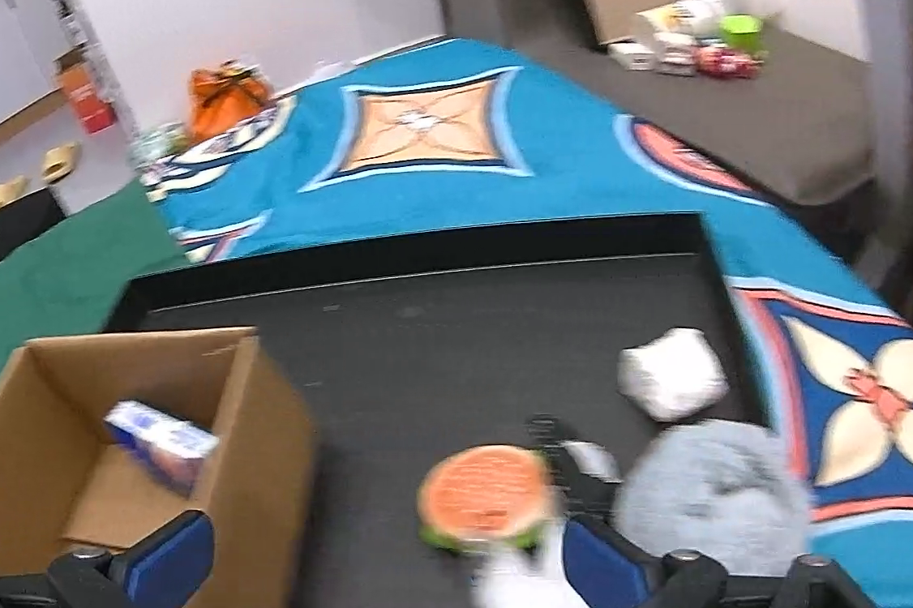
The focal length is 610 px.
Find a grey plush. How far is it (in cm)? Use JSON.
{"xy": [710, 497], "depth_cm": 20.3}
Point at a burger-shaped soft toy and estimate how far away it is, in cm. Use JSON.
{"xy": [483, 493], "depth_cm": 26.4}
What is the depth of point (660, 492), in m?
0.216
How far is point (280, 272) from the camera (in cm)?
41.3
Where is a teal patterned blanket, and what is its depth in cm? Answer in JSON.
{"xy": [451, 122], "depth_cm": 52.0}
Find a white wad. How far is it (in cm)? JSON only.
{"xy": [674, 370], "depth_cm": 28.0}
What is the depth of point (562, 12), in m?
0.652
